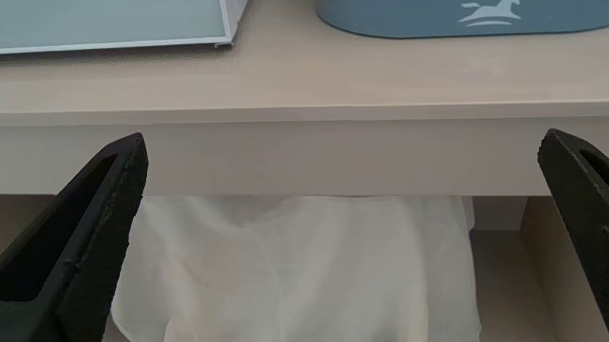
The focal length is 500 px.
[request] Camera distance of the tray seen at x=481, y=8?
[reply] Estimated at 475mm.
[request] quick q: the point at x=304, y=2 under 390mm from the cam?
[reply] No.
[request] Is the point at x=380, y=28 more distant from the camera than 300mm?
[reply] Yes.
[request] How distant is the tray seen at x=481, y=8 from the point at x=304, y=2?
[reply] My estimate is 210mm.
